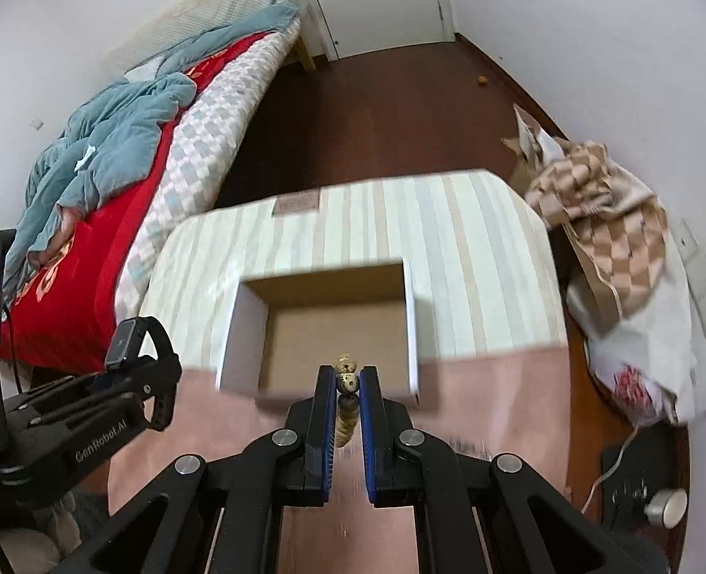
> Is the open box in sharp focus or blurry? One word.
Blurry
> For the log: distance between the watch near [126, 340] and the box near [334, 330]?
The distance separating the watch near [126, 340] and the box near [334, 330] is roughly 22.6 centimetres.
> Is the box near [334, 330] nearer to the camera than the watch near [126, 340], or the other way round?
Between the watch near [126, 340] and the box near [334, 330], the one that comes first in depth is the watch.
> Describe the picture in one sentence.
A black gripper holds a small beaded-looking item in front of an open box on a striped and pink surface, with a bed on the left and bags on the right.
